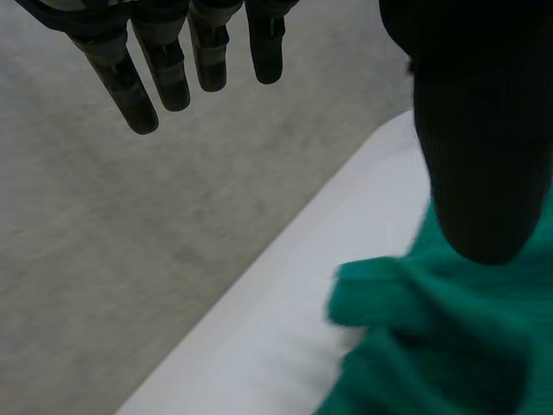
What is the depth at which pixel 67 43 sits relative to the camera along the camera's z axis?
23.79 inches

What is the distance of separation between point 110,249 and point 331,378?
463 millimetres

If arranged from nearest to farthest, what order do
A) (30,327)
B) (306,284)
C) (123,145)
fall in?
(306,284) < (30,327) < (123,145)

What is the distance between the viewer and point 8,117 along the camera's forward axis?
1.789 feet

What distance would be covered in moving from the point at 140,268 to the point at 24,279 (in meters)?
0.169

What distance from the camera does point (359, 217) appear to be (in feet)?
1.609

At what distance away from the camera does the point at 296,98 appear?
32.33 inches

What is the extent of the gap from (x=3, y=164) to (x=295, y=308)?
20.07 inches

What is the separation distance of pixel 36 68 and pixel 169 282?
1.424 ft

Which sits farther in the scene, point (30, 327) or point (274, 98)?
point (274, 98)

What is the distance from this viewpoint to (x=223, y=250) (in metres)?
0.677

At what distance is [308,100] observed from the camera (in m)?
0.837

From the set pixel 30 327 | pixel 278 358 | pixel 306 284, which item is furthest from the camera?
pixel 30 327

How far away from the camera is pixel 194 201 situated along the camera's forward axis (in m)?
0.666

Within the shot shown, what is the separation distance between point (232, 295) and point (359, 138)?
534 millimetres

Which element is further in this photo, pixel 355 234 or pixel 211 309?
pixel 211 309

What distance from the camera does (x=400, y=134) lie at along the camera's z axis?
0.709m

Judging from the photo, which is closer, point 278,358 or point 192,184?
point 278,358

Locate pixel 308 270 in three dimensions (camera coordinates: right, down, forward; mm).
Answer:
(42, 82, 468)

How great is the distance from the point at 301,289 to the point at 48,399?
1.415 feet

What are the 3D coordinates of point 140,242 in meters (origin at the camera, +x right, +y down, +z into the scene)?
(-0.246, 0.058, 0.608)

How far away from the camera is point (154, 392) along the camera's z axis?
0.498 metres

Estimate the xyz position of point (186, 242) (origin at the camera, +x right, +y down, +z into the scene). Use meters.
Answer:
(-0.173, 0.061, 0.646)
